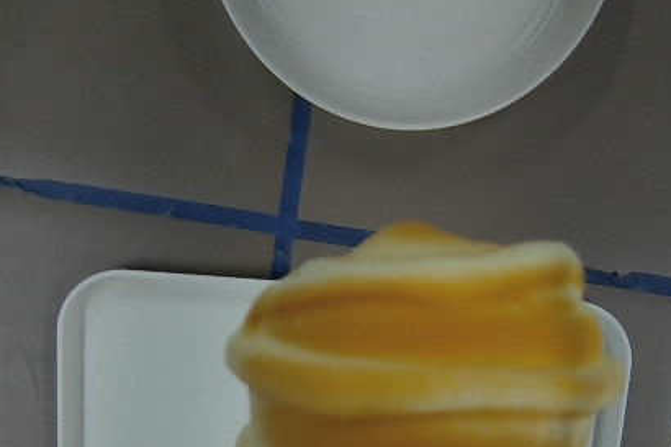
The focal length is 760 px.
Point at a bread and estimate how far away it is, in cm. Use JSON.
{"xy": [429, 375], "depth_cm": 11.1}
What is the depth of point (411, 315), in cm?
11.3
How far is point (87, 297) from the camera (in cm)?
40.5
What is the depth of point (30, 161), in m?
0.40
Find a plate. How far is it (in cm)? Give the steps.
Position in the image: (408, 36)
Edge pixels: (241, 36), (583, 36)
Apparent size = 583 - 241 = 342 px
Real size: about 16.3 cm
Depth = focal length * real size / apparent size = 760 * 16.3 / 342 = 36.2 cm
